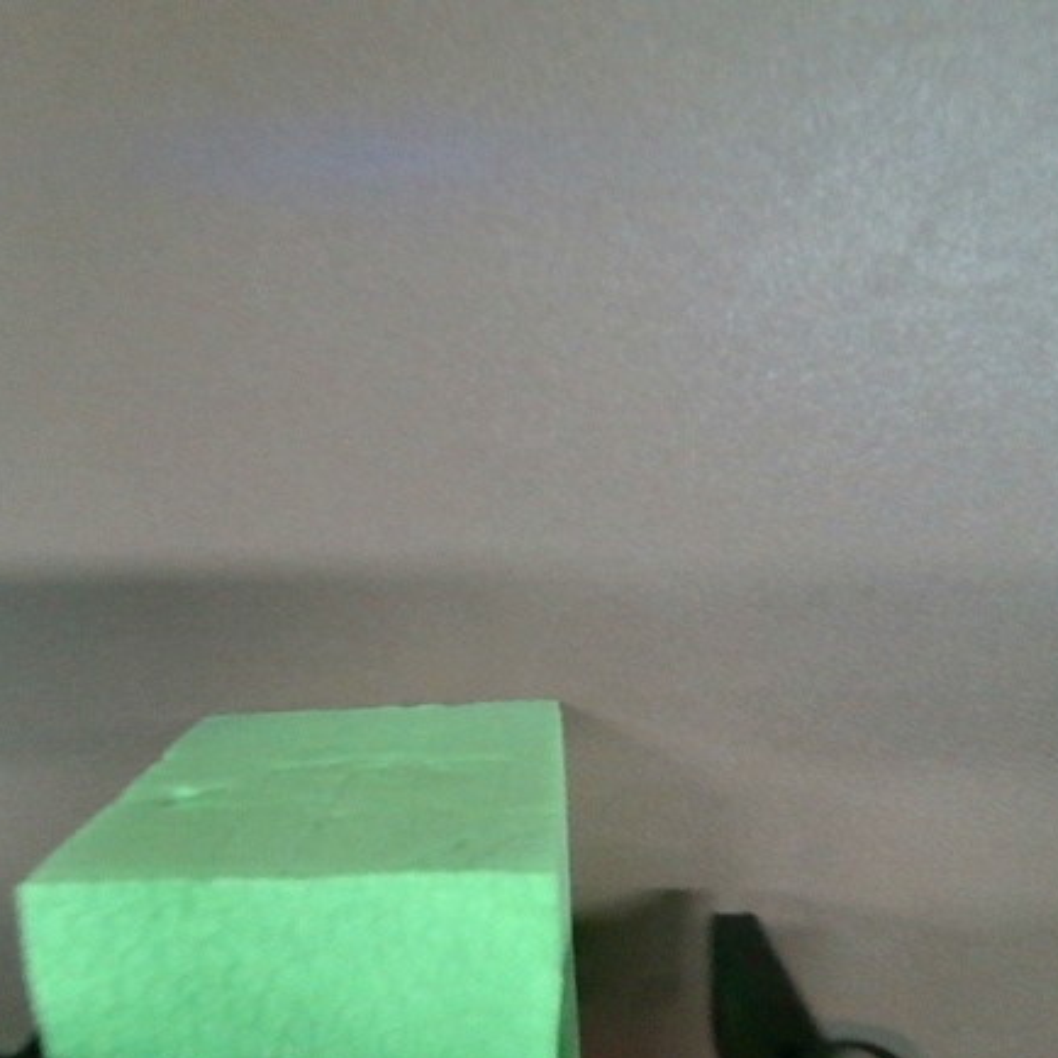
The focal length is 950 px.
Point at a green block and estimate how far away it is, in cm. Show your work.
Location: (296, 951)
Endpoints: (25, 956), (568, 934)
Span in the image = √((568 − 25)² + (956 − 934)²) = 543 px
Actual span ≈ 6.1 cm
Depth = focal length × actual span ÷ span in the image = 950 × 6.1 ÷ 543 = 10.7 cm
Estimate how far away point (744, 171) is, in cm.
14.0
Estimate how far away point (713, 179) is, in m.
0.141
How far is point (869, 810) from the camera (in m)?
0.153
